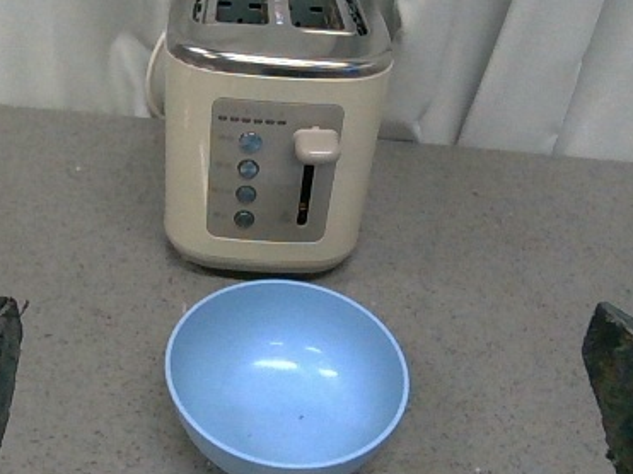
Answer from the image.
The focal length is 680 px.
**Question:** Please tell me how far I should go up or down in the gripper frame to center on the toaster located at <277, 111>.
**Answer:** 0.101 m down

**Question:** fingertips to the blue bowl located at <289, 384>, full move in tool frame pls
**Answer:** 0.026 m to the right, then 0.252 m down, then 0.236 m forward

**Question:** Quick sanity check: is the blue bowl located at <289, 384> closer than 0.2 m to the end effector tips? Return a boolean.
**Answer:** False

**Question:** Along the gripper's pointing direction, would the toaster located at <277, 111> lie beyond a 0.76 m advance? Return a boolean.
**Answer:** False

